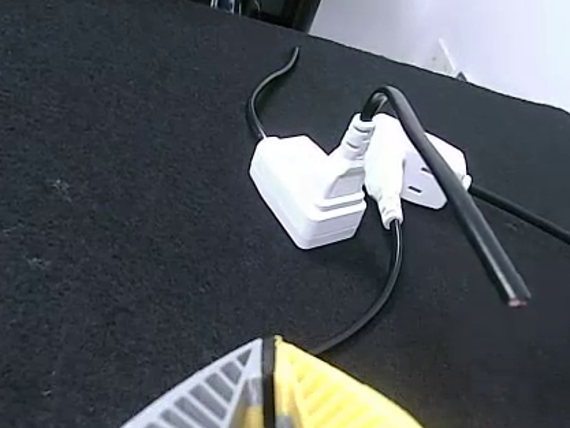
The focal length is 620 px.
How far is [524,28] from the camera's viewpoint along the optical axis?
1.30 m

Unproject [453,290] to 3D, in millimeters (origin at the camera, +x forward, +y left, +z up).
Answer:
(259, -71, -32)

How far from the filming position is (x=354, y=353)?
216 millimetres

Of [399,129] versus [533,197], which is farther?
[533,197]

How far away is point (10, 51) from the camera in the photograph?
0.28 m

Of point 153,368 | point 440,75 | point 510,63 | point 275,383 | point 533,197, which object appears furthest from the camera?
point 510,63

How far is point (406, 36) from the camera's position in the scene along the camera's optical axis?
174.4 centimetres

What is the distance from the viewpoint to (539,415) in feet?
0.73

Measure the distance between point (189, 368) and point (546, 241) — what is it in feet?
0.68

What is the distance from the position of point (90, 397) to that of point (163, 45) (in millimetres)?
208

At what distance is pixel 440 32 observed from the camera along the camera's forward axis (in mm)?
1630

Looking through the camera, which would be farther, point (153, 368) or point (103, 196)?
point (103, 196)

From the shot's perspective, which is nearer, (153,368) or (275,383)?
(275,383)

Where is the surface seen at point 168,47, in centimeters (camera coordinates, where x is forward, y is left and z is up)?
(33.0, 6.0, 8.6)

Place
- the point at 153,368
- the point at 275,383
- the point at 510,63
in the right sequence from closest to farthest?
the point at 275,383 < the point at 153,368 < the point at 510,63

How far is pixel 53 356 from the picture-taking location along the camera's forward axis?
0.18 m

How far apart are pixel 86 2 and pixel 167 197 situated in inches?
5.92

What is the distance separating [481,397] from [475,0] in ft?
4.76

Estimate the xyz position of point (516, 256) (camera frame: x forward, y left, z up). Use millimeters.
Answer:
(293, -110, -20)

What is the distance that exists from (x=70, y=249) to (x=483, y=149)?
0.818 feet

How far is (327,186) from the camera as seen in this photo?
235 millimetres

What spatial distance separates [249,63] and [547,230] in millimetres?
181

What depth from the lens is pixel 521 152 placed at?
37.9cm
